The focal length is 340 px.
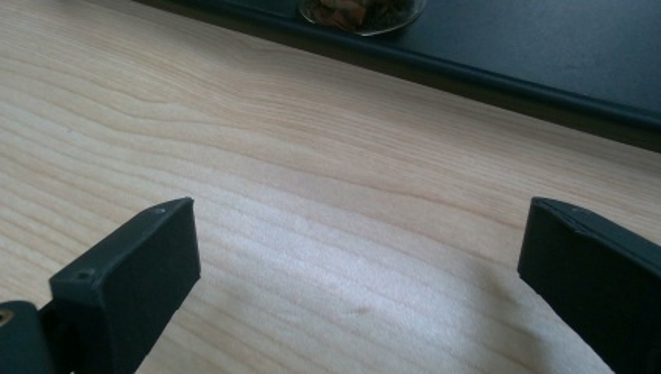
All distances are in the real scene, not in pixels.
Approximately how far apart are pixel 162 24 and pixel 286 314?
0.17m

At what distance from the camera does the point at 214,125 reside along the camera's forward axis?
0.14 metres

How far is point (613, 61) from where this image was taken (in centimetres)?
13.8

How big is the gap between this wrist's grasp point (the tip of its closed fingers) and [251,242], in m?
0.04

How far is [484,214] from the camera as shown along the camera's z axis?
115mm

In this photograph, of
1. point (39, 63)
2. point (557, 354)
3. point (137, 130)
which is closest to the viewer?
point (557, 354)

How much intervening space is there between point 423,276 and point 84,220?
119 mm

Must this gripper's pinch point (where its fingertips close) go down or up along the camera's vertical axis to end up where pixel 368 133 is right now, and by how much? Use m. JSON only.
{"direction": "up", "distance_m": 0.028}

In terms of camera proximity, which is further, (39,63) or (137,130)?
(39,63)

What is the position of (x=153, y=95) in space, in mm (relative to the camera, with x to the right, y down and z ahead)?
(-81, -42, 154)

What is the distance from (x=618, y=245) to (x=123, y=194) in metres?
0.15

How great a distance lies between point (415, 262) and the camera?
0.11 metres

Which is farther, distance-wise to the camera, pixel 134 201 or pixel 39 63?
pixel 39 63

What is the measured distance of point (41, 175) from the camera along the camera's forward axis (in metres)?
0.13

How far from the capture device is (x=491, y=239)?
11.0 cm

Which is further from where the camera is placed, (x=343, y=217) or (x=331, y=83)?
(x=331, y=83)

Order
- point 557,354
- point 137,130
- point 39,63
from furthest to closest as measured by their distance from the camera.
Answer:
point 39,63 → point 137,130 → point 557,354

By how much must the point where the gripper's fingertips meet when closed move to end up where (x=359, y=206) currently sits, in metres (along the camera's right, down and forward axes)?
(0.002, 0.000, 0.007)

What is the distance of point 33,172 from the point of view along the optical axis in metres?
0.13

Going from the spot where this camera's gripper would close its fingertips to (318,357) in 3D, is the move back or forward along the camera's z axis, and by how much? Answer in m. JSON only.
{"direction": "back", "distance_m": 0.019}

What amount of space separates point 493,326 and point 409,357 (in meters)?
0.03

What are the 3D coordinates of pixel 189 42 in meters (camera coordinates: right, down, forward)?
(-0.073, -0.075, 0.175)

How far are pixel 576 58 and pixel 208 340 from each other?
17.4 cm

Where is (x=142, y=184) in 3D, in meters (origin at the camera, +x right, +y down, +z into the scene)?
(-0.071, -0.001, 0.128)

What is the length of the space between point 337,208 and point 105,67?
0.14 meters

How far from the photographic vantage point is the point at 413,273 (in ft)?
0.35

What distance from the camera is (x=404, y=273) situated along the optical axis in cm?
10.6
